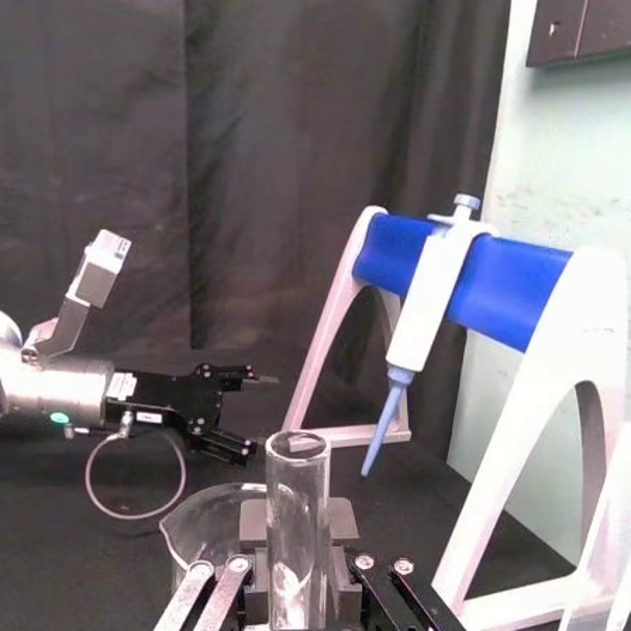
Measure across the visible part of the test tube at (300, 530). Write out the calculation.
Real size ~ 1.8 cm
Edge pixels: (266, 530), (328, 530)
Apparent size = 328 - 266 = 62 px
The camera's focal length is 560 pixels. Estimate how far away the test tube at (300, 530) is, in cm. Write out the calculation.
Depth = focal length * real size / apparent size = 560 * 1.8 / 62 = 16.3 cm
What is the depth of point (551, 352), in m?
0.331
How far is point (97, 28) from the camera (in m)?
0.741
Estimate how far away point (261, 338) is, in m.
0.985
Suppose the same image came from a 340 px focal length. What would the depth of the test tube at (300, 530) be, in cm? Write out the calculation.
Depth = focal length * real size / apparent size = 340 * 1.8 / 62 = 9.9 cm
